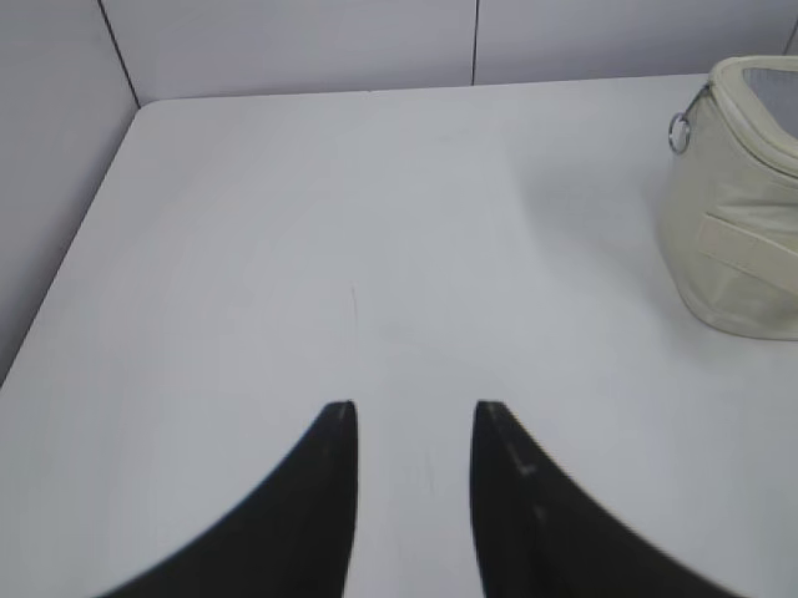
**How far does the bag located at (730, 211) sit to either side of the jaws? Answer in mm.**
211 mm right.

**if the hand moves 200 mm straight ahead, does it still fall short of the bag
Write 1 for yes and 0 for no.**
1

